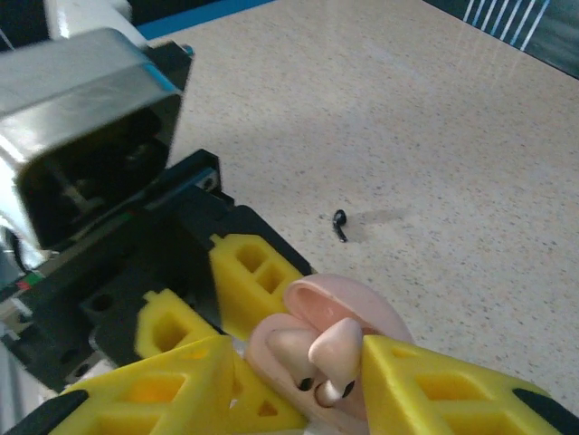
Prompt: depth of the point at (552,285) relative to the point at (147,207), how much more
[centimetres] Roughly is fine.
Response: approximately 18 cm

Prompt: depth of the point at (414,253) relative to the point at (343,329), how much more
[centimetres] Roughly is fine.
Response: approximately 24 cm

Prompt: Say the depth of the black earbud at (340,224). [centimetres] Roughly is fine.
Response: approximately 35 cm

Prompt: Say how far the point at (448,233) is from the black earbud at (340,224). [centimetres] Roughly is fine.
Response: approximately 10 cm

Prompt: Give me the direct distance from the point at (281,194) to the point at (414,253). [centimetres] Roughly is fine.
Response: approximately 15 cm

